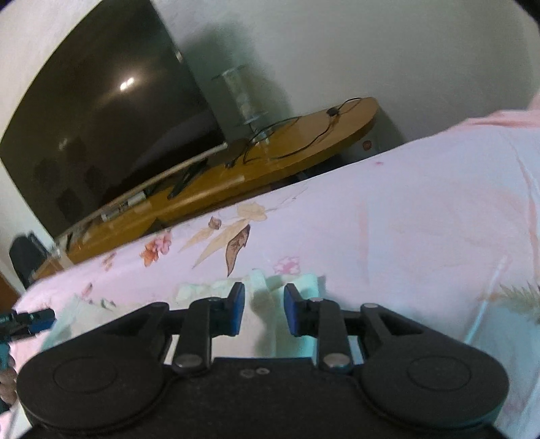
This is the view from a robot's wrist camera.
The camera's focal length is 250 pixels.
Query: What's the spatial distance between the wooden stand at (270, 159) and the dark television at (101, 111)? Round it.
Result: ~60 cm
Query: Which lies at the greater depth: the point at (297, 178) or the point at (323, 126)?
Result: the point at (323, 126)
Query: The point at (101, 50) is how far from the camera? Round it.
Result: ~50 cm
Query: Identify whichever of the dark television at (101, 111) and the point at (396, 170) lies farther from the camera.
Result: the dark television at (101, 111)
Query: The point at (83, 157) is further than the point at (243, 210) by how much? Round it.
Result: ~43 cm
